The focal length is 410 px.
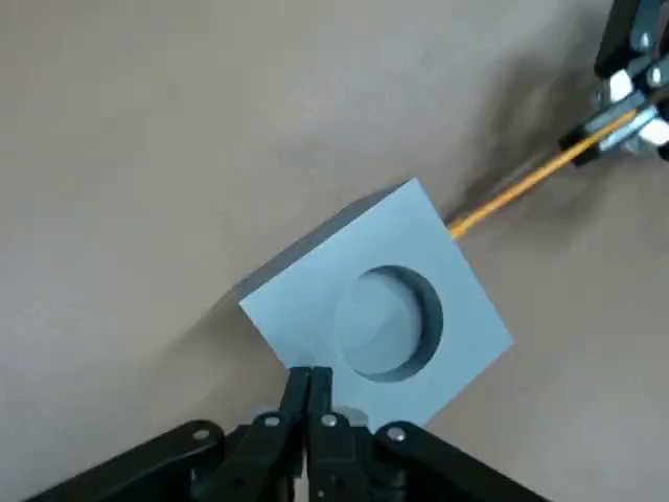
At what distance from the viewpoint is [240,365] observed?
0.758 feet

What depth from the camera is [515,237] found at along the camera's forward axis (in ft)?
0.913

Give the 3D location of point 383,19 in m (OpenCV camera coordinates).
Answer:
(0.029, -0.148, 0.250)

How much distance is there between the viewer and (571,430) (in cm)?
29.3

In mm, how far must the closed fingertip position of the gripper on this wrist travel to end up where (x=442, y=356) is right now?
59

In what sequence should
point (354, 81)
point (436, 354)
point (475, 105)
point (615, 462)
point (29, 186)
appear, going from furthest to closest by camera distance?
point (615, 462) → point (475, 105) → point (354, 81) → point (29, 186) → point (436, 354)

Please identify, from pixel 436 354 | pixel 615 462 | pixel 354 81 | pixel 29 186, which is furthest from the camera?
pixel 615 462

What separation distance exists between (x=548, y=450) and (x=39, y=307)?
13.15 inches

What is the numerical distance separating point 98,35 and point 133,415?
0.661ft

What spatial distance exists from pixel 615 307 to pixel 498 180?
0.138m

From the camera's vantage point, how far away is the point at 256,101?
0.231 metres

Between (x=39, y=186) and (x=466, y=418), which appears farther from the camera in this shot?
(x=466, y=418)

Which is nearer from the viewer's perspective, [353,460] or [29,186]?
[353,460]

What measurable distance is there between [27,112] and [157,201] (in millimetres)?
74

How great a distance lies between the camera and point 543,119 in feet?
0.929

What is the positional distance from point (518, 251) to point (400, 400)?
0.525 ft

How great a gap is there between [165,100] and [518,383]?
28.6 cm

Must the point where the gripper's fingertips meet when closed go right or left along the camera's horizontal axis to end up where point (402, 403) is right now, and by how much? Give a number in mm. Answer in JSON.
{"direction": "right", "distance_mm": 36}

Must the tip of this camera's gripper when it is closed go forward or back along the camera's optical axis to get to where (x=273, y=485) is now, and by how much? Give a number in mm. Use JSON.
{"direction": "back", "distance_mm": 62}

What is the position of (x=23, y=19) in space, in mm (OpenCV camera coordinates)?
(-155, -118, 200)

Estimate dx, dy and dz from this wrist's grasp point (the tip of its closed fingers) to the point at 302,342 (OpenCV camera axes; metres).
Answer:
(-0.005, -0.017, 0.004)

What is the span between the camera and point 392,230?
0.556ft

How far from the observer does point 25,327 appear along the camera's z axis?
203 millimetres

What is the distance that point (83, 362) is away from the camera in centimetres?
21.0

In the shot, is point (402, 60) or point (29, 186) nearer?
point (29, 186)

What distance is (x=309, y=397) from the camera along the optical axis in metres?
0.126

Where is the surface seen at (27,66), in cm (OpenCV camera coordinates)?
(-15.4, -9.5, 20.1)
